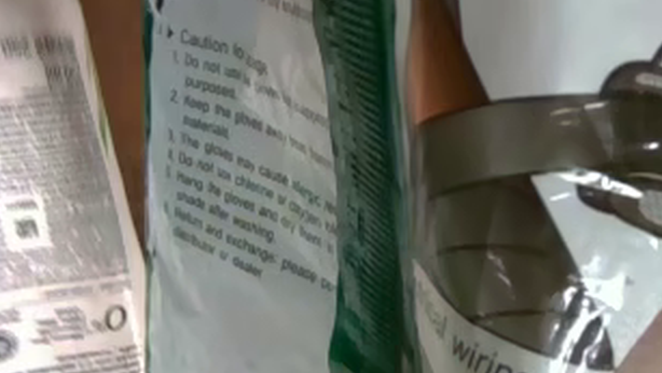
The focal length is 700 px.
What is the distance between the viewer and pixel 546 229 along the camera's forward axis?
0.07m

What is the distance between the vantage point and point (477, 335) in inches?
2.67

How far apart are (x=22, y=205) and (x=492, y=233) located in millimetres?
140

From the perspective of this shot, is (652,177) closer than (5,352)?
Yes

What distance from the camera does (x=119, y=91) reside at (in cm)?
22.3

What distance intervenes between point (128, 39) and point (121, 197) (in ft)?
0.18

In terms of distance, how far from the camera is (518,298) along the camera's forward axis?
6.6 centimetres

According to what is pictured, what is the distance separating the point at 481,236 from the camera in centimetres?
6.7

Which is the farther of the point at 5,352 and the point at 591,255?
the point at 5,352

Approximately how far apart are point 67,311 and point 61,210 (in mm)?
25

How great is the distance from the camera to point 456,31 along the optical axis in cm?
7.0

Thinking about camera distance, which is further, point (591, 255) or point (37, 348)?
point (37, 348)

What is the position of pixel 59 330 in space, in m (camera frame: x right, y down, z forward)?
(-0.064, 0.035, 0.184)

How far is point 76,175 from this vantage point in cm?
18.2

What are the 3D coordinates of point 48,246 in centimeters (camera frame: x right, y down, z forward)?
(-6.5, 1.4, 18.1)

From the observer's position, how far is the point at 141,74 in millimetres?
224

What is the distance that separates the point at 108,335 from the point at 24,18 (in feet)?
0.26

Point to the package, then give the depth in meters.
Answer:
(639,50), 0.063 meters
